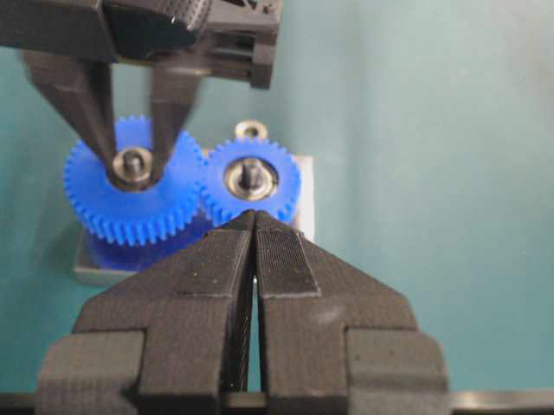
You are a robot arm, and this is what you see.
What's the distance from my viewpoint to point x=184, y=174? I'd estimate 32.0 centimetres.
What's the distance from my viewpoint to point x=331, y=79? I'd estimate 44.8 centimetres.
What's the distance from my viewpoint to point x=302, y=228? I'd estimate 35.2 centimetres.
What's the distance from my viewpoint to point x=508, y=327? I'd estimate 34.7 centimetres.
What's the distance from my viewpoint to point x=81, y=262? I'd estimate 32.9 centimetres.
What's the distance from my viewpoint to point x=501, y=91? I'd estimate 45.5 centimetres.
